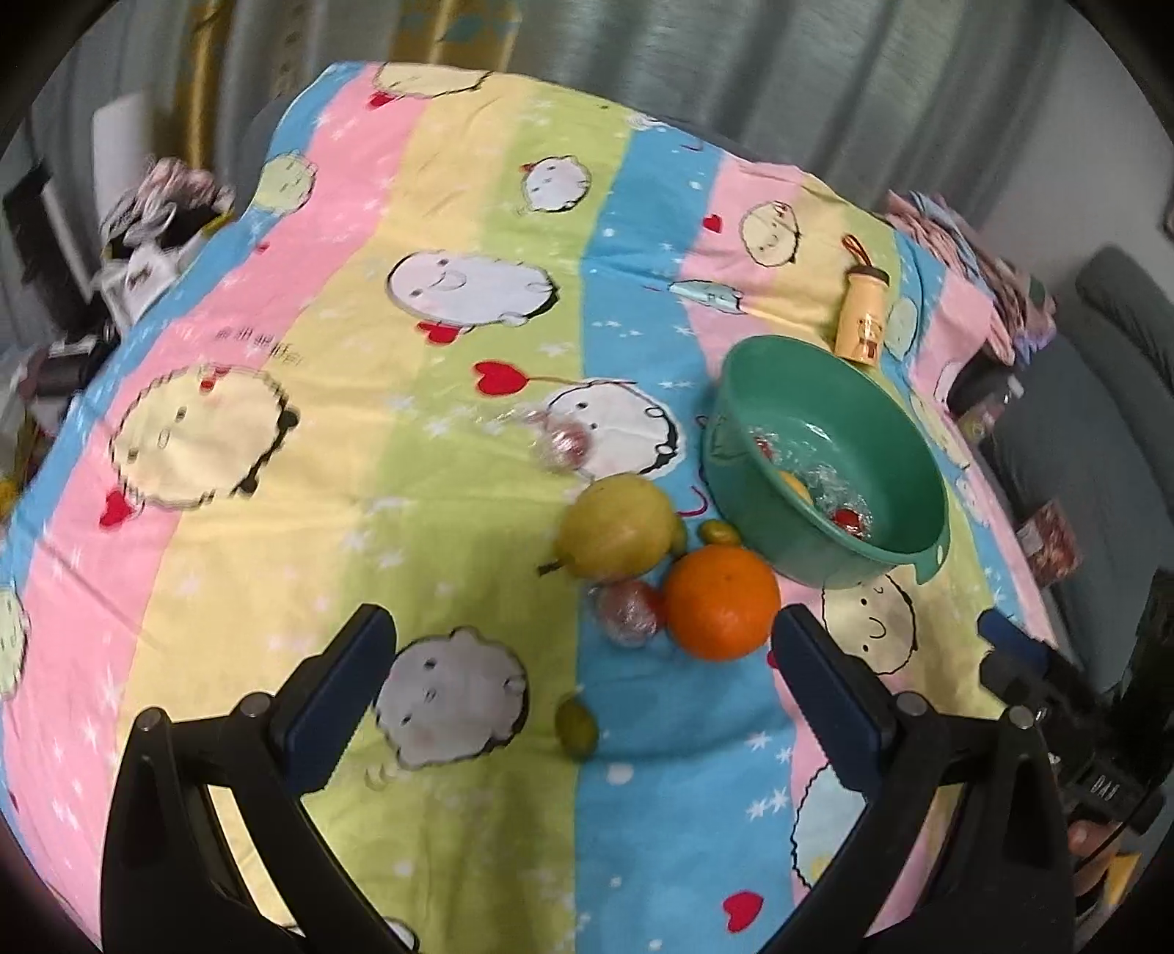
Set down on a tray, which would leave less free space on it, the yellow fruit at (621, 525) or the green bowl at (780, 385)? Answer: the green bowl
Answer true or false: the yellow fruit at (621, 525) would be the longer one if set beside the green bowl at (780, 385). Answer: false
